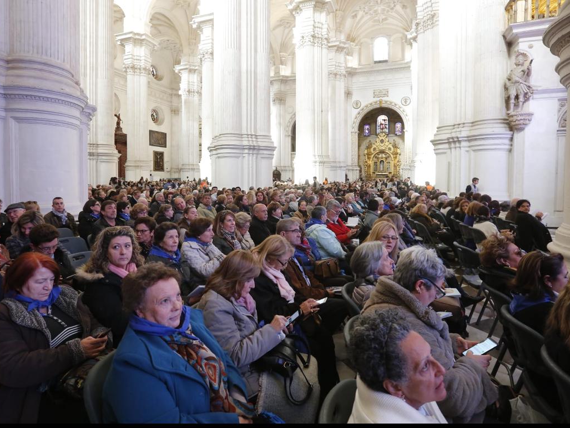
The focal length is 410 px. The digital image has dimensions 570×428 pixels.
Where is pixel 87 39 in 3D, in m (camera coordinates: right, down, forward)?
(-7.08, -6.25, 14.34)

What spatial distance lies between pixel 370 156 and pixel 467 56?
29516 mm

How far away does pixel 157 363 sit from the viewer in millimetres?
1766

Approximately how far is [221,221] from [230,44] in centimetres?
1056

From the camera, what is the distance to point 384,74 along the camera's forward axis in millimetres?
38851

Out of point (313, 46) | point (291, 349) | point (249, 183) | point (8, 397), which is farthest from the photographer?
point (313, 46)

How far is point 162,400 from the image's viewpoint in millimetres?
1725

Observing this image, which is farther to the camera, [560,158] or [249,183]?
[249,183]

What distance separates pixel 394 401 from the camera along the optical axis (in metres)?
1.48

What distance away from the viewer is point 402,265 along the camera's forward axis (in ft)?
8.57

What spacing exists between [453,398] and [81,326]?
215cm

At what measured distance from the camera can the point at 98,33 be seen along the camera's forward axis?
14692mm

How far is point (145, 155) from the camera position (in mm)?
26406

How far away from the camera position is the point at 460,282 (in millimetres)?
6747

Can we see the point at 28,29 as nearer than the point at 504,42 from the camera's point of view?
Yes

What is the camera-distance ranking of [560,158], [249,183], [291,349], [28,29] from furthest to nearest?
[249,183] → [560,158] → [28,29] → [291,349]

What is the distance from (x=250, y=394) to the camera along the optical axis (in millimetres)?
2462

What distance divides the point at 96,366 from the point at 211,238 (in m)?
2.54

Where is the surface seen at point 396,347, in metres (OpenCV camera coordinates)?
(0.41, 0.49, 1.52)

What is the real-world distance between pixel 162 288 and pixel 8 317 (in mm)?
928

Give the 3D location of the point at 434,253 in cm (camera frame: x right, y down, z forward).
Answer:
(97, 26, 270)

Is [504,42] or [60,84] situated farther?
[504,42]

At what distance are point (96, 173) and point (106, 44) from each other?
4.87 meters
